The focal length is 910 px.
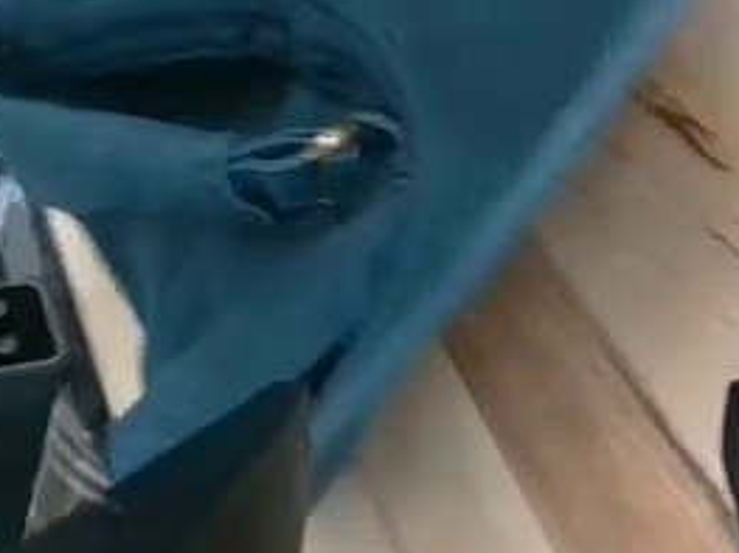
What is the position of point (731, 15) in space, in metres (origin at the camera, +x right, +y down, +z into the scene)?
(0.063, -0.046, 0.152)

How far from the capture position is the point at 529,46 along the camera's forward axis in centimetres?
17.8

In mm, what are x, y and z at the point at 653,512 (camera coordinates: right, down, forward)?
(55, 45, 171)

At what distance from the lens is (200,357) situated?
0.247 meters

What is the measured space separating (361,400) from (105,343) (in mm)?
243

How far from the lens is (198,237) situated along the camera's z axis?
0.265 meters

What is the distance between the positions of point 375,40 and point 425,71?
0.018 m

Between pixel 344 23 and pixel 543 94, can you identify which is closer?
pixel 543 94

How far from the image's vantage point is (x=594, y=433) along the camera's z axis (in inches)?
7.15

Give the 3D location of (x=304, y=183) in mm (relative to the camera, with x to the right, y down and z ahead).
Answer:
(-14, -21, 210)

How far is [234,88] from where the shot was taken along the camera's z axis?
0.253 meters

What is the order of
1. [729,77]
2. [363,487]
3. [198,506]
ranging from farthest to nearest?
1. [363,487]
2. [729,77]
3. [198,506]

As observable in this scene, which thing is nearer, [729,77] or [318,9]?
[729,77]

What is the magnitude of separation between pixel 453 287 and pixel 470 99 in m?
0.055

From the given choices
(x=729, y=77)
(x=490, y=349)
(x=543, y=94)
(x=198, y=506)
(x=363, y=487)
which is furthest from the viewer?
(x=363, y=487)

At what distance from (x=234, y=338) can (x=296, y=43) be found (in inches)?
3.01

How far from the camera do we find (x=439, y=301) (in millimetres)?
151

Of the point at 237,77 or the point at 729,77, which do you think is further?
the point at 237,77

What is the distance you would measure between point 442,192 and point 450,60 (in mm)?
29

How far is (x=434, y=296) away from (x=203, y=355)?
0.111 meters

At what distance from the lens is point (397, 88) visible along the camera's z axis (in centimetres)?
20.3

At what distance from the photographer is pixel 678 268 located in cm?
16.4

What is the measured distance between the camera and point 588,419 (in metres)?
0.183
